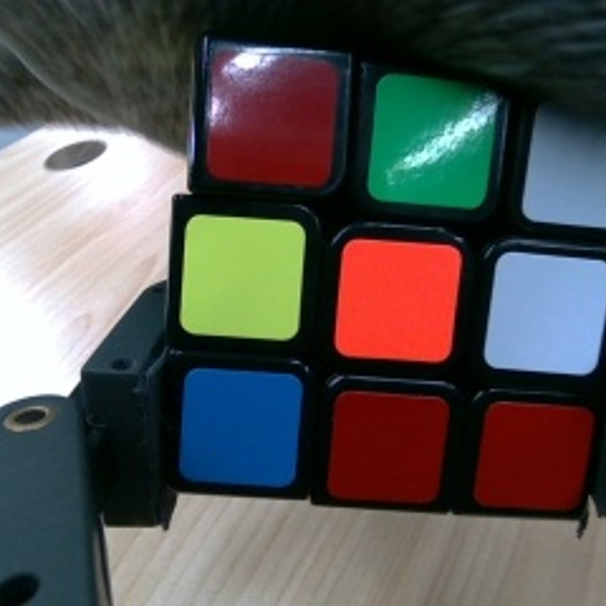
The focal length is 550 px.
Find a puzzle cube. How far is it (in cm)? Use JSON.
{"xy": [397, 291], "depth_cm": 7.6}
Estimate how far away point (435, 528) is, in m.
0.167
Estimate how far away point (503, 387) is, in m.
0.078
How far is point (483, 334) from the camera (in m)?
0.077
